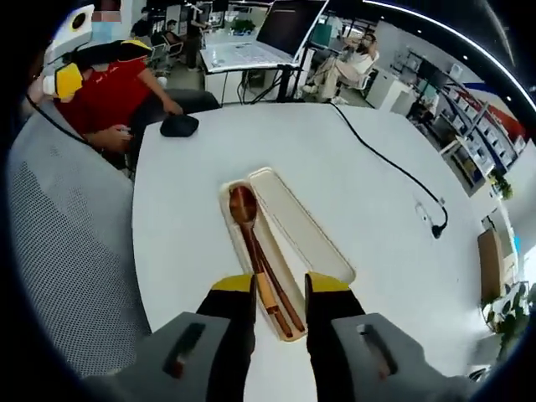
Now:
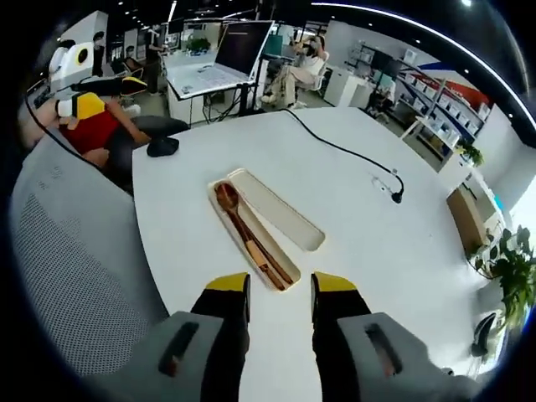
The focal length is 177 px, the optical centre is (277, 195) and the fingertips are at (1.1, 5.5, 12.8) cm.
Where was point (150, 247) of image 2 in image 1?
[140, 249]
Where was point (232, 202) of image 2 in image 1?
[247, 215]
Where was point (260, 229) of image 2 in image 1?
[277, 254]
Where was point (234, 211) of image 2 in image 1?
[248, 227]
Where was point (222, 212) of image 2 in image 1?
[233, 224]
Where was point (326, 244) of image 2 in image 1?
[355, 283]
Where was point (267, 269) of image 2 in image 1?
[277, 311]
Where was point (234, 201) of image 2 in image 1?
[251, 214]
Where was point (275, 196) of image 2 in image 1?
[303, 211]
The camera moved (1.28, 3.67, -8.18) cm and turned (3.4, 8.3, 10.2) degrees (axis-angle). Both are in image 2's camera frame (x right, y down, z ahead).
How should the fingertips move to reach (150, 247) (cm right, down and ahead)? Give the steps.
Same point in image 1: (140, 249)
Lens distortion: too large to triangulate
Depth ≈ 24.7 cm
Right of the camera ≈ -22.7 cm
Down from the camera ≈ 9.3 cm
Offset = (right, down, depth) − fingertips = (-22.7, 9.3, 24.7) − (1.1, 5.5, 12.8) = (-23.8, 3.8, 11.9) cm
Would the fingertips close on that exact spot? no
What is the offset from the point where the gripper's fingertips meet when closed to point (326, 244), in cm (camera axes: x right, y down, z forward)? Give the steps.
Same point in image 1: (355, 283)
Lens distortion: too large to triangulate
Depth ≈ 31.7 cm
Right of the camera ≈ 9.3 cm
Down from the camera ≈ 9.3 cm
Offset = (right, down, depth) − fingertips = (9.3, 9.3, 31.7) − (1.1, 5.5, 12.8) = (8.2, 3.8, 18.9) cm
Would the fingertips close on that exact spot? no
